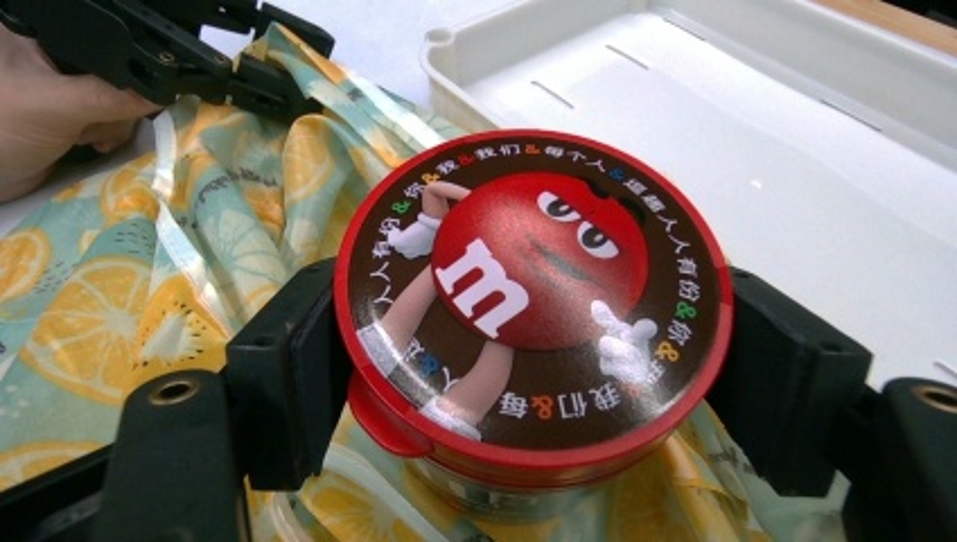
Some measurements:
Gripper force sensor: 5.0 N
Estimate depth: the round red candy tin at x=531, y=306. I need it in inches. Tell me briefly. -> The camera is separated from the round red candy tin at x=531, y=306 by 3 inches.
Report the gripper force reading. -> 5.0 N
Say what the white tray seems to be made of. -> It seems to be made of plastic.
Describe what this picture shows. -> A black gripper holds a round container with a red-rimmed lid showing a cartoon candy character, above a fruit-patterned cloth and beside a white tray, with a hand and another black device at the upper left.
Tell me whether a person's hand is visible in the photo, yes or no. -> Yes, part of a hand is visible at the upper left.
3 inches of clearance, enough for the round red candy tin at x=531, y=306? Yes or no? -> Yes
